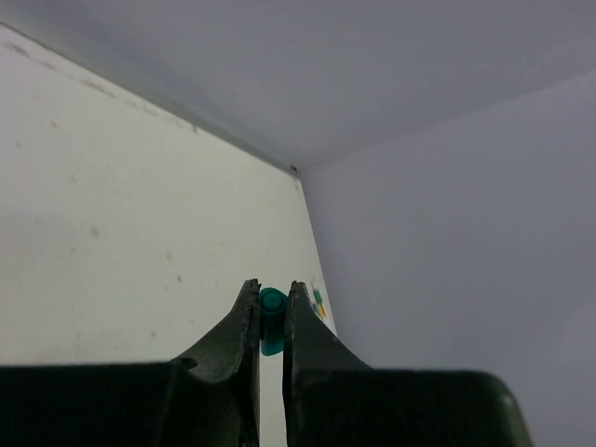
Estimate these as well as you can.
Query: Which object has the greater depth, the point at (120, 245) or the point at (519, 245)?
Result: I think the point at (519, 245).
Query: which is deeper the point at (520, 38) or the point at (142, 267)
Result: That would be the point at (520, 38).
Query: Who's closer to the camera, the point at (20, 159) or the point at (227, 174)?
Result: Should be the point at (20, 159).
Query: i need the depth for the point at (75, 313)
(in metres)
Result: 0.266 m, roughly.
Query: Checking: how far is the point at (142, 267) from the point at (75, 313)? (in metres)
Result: Close to 0.079 m.
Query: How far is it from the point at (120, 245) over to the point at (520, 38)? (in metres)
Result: Straight line: 0.592 m.
